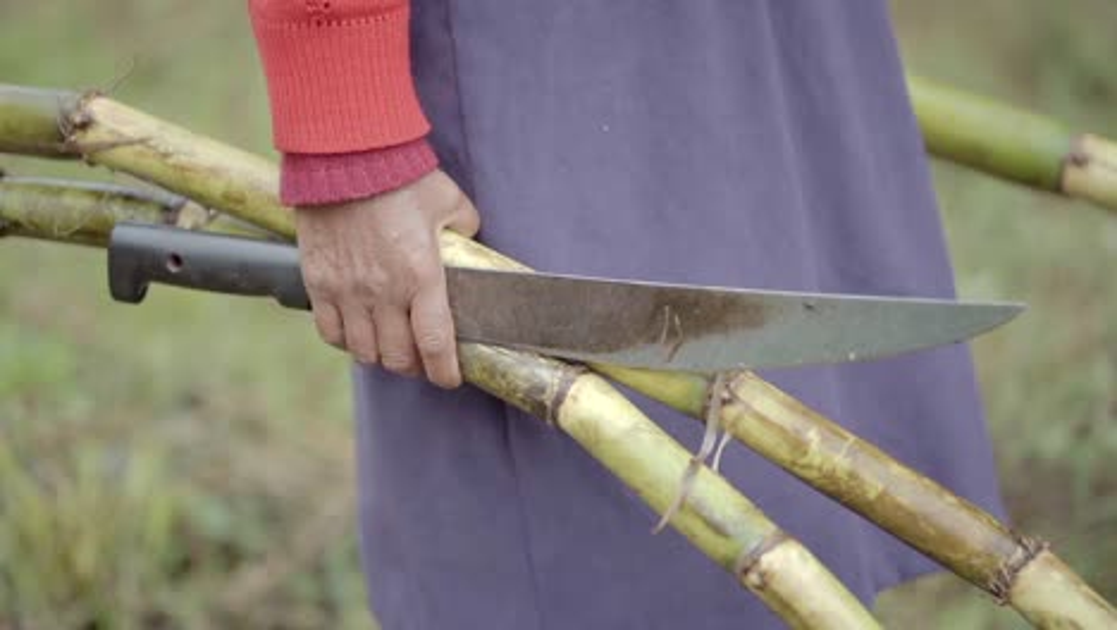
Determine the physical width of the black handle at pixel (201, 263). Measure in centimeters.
My estimate is 3.1 centimeters.

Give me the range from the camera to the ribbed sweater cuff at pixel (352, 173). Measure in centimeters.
Its depth is about 104.6 centimeters.

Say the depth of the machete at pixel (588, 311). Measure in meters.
1.066 meters from the camera.

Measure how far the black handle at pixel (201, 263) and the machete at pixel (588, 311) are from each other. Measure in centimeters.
It's about 24.2 centimeters.

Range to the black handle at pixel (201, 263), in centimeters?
115.7 centimeters.

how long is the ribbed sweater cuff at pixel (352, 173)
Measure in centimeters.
About 8.4 centimeters, I think.

